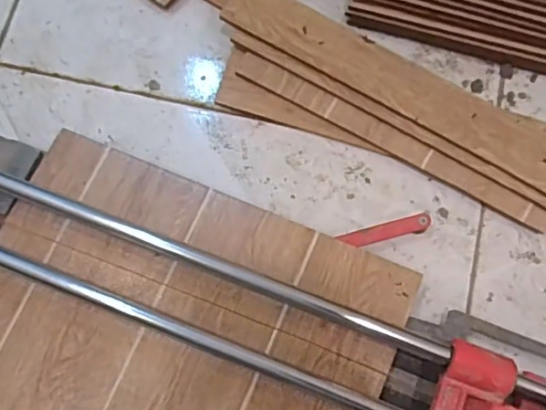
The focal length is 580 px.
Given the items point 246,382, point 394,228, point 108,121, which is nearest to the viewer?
point 246,382

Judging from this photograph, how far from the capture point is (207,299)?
1.577 ft

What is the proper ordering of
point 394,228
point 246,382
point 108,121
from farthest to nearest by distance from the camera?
1. point 108,121
2. point 394,228
3. point 246,382

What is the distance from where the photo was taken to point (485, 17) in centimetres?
52.1

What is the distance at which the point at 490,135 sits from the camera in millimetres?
508

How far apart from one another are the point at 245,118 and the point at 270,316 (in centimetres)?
19.8

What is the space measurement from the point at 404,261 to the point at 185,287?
195 millimetres

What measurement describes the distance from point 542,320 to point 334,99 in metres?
0.274

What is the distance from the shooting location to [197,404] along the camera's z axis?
459 mm

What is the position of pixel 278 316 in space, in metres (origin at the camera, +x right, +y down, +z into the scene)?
(0.006, 0.093, 0.474)

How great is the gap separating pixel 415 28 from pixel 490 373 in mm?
332

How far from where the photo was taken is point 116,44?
59.0cm

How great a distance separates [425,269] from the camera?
51.3 centimetres

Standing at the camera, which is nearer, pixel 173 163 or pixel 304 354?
pixel 304 354

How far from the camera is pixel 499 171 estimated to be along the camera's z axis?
1.683 feet

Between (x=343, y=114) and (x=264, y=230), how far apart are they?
0.449 feet

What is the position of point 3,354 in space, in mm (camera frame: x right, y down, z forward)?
(-220, 123, 474)

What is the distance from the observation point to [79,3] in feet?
1.994

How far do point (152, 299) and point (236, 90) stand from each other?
216 millimetres

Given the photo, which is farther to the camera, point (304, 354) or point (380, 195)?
point (380, 195)

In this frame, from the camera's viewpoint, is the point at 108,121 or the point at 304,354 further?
the point at 108,121

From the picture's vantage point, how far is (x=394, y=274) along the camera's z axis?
48.3 centimetres

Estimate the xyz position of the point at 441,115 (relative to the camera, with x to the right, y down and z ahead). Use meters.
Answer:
(0.153, -0.081, 0.518)
